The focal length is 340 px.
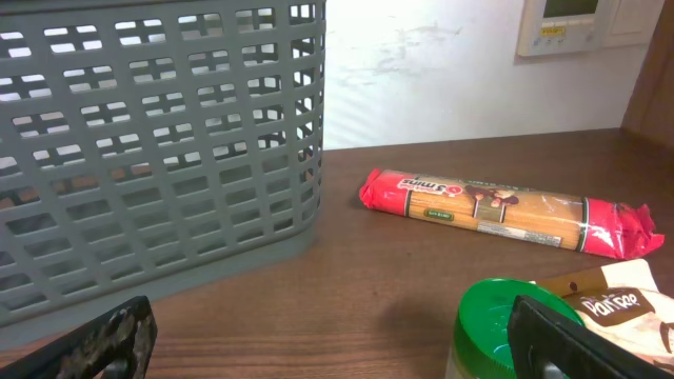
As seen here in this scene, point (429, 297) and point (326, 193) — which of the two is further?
point (326, 193)

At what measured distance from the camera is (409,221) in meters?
0.42

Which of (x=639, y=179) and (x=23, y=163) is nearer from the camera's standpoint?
(x=23, y=163)

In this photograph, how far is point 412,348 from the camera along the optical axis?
0.27 meters

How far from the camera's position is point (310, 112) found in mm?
286

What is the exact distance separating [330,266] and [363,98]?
1.087 feet

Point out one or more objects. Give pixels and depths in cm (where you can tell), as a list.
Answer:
- green-lidded jar [490, 326]
- red-ended pasta pack [506, 211]: 37.1 cm

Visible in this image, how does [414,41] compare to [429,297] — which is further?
[414,41]

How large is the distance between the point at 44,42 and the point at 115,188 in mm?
102

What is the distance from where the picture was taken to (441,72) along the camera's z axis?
1.856 feet

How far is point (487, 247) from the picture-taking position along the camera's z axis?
0.37m

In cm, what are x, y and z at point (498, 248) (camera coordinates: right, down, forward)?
(17.6, 6.5, 36.3)

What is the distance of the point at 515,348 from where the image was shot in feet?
0.26

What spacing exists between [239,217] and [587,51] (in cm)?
61.2

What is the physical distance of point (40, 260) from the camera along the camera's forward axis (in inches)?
10.05

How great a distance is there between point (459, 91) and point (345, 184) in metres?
0.27

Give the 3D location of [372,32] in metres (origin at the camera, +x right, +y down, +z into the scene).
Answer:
(0.060, -0.244, 0.532)

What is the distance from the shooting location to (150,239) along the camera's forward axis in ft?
0.94
